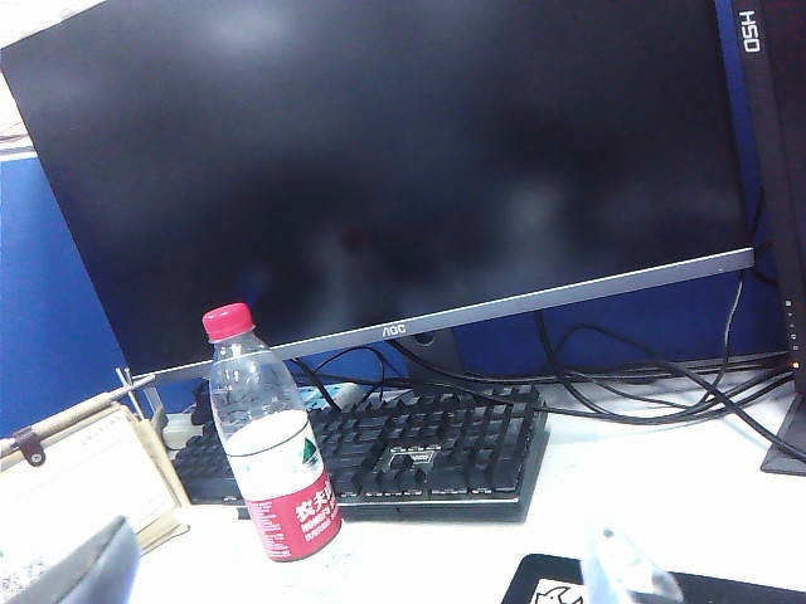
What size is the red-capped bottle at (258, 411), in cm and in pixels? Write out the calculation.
True size ≈ 19.1 cm
Opposite edges: (223, 307), (307, 555)
Size in the image = √((307 − 223)² + (555 − 307)²) = 262 px
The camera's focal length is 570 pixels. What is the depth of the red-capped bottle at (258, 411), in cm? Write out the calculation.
Depth = focal length × true size ÷ size in the image = 570 × 19.1 ÷ 262 = 41.6 cm
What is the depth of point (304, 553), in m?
0.420
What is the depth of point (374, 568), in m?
0.445
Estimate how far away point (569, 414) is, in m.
0.537
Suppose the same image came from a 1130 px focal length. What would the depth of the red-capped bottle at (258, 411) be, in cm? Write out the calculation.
Depth = focal length × true size ÷ size in the image = 1130 × 19.1 ÷ 262 = 82.4 cm
